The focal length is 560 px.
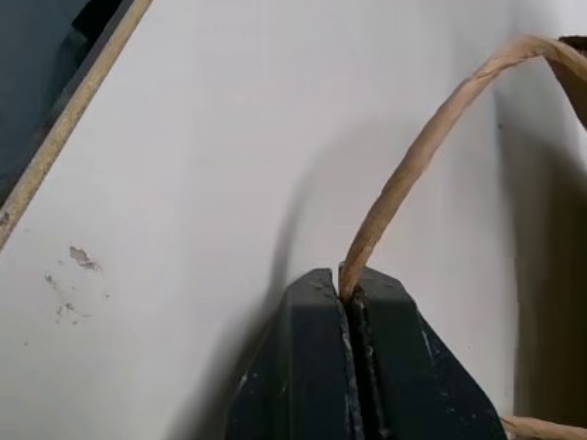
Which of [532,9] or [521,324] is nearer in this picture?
[521,324]

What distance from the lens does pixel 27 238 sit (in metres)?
0.072

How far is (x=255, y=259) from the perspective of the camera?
0.323 feet

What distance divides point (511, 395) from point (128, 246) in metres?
0.108

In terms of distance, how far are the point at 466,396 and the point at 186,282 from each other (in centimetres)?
4.4

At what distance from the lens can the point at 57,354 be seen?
0.071 metres

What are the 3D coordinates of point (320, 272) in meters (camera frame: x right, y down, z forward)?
(0.005, 0.009, 0.098)

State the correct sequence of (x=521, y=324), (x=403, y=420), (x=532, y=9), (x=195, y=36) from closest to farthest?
(x=403, y=420) → (x=195, y=36) → (x=521, y=324) → (x=532, y=9)

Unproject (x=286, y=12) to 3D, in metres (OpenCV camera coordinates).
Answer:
(-0.002, -0.045, 0.122)

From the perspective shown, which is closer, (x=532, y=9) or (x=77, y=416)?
(x=77, y=416)

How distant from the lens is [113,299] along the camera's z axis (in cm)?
7.9

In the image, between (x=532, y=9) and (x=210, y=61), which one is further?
(x=532, y=9)

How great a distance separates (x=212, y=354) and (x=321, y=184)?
1.73 inches

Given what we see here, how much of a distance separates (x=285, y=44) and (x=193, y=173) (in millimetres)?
41

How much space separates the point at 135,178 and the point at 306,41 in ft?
0.189

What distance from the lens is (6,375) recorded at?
67mm

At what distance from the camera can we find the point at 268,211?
0.339 ft

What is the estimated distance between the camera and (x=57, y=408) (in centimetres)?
7.0

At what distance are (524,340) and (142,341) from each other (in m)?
0.112

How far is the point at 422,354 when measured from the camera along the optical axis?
0.229 ft

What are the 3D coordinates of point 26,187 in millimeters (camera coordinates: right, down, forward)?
(-36, -4, 73)

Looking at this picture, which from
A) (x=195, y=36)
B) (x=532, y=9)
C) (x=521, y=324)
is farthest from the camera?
(x=532, y=9)

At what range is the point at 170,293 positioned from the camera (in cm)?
8.5
